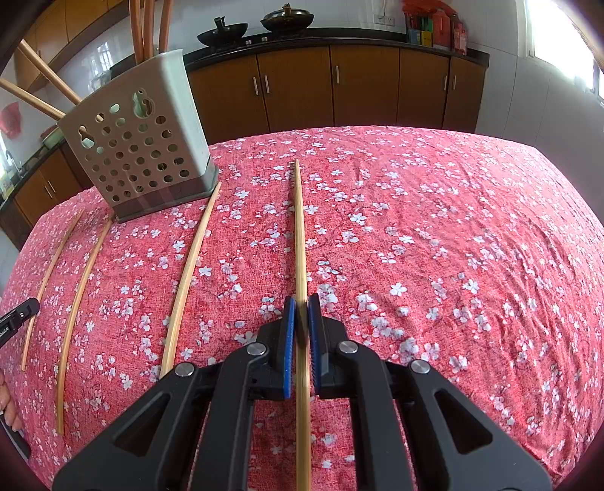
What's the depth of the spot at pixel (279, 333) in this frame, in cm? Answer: 9.2
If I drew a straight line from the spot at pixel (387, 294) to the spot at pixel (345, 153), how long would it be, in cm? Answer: 16.9
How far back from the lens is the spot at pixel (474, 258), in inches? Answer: 5.4
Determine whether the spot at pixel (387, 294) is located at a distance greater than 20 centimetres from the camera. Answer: no
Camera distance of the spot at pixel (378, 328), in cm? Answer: 11.7
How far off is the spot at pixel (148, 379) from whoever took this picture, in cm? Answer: 10.2
